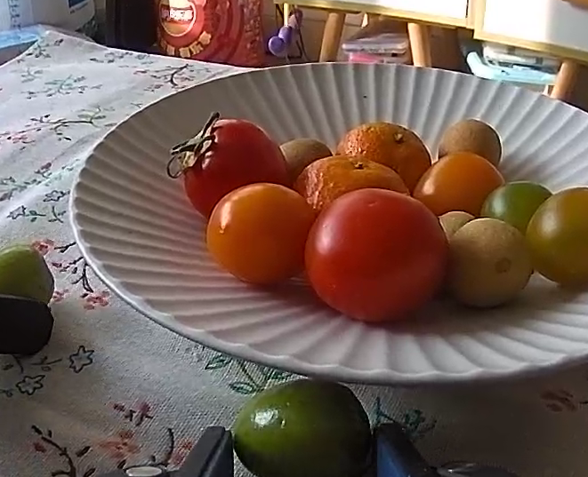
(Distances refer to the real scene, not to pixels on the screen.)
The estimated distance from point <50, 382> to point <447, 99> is 20.4 centimeters.
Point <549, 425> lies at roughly 16.6 centimeters from the camera.
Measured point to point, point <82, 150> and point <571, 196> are 23.3 centimeters apart.
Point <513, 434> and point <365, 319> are 5.1 centimeters apart.
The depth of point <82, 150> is 31.8 centimeters.
